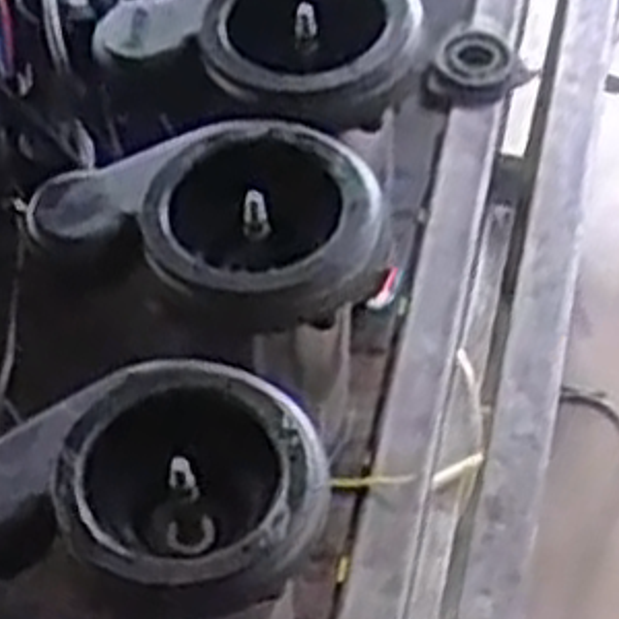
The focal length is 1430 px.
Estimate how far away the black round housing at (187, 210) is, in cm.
71.6
